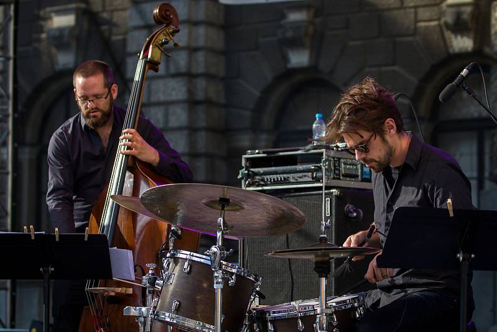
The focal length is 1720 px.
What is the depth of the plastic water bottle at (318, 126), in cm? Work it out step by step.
Edge pixels: (319, 113), (319, 144)
True size across the view ~ 22.1 cm
Size in the image = 144 - 113 = 31 px
Distance = focal length * true size / size in the image = 1720 * 22.1 / 31 = 1226.2 cm
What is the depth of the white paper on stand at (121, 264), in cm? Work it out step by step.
Edge pixels: (120, 248), (123, 280)
True size across the view ~ 14.6 cm
Size in the image = sqrt((123 - 120)**2 + (280 - 248)**2) = 32 px
Distance = focal length * true size / size in the image = 1720 * 14.6 / 32 = 784.8 cm
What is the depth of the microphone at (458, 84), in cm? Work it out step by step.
Edge pixels: (474, 62), (440, 101)
True size across the view ~ 26.6 cm
Size in the image = sqrt((474 - 440)**2 + (101 - 62)**2) = 52 px
Distance = focal length * true size / size in the image = 1720 * 26.6 / 52 = 879.8 cm
